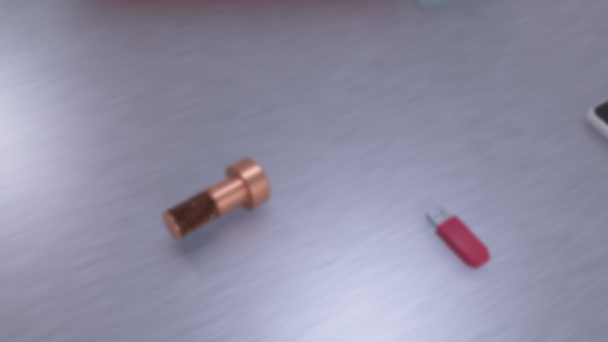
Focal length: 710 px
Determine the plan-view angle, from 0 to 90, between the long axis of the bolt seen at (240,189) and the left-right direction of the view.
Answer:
approximately 39°
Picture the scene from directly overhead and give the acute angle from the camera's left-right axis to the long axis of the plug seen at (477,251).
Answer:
approximately 55°
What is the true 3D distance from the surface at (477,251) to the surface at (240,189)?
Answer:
approximately 15.0cm
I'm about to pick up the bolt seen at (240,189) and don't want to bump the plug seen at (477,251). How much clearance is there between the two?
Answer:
approximately 10.0cm
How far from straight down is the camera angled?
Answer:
approximately 41°
